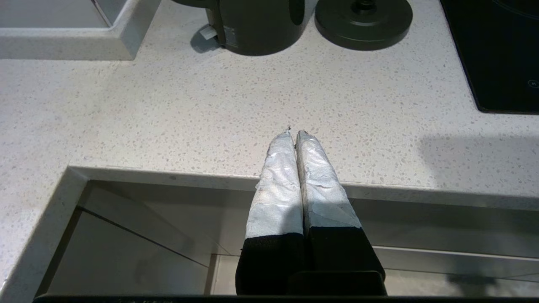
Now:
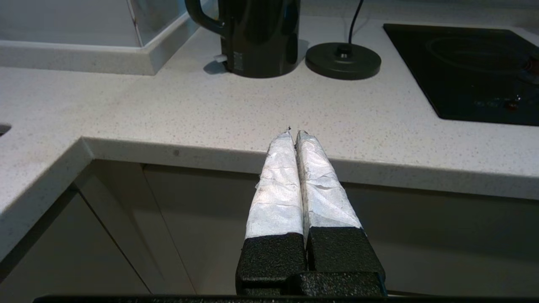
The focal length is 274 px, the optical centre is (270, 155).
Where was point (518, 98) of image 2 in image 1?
out of view
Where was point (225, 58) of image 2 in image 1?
[214, 33]
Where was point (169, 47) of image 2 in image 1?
[144, 13]
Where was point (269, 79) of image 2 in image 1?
[271, 56]
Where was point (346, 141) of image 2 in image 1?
[363, 156]
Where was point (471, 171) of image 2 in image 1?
[508, 195]
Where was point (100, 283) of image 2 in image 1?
[128, 270]
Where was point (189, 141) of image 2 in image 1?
[185, 165]
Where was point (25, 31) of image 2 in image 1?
out of view
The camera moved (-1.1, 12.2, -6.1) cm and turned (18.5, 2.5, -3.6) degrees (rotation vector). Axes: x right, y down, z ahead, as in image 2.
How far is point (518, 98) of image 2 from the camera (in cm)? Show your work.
Match in image 1: out of view, so can't triangulate
Estimated depth ≈ 41.8 cm
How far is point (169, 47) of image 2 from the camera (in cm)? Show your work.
Match in image 1: (144, 13)
Lens distortion: small
Without the rotation = (144, 13) rotated by (-18.5, -2.5, 3.6) degrees = (149, 103)
Disparity in y = 103 - 47 = 56 px
Pixels from centre = 103 - 155 = -52 px
Depth = (focal length * move down - pixels from centre * move ahead) / disparity = (274 * 12.2 - (-52) * (-6.1)) / 56 = (3342.8 - 317.2) / 56 = 3025.6 / 56 = 54.0 cm
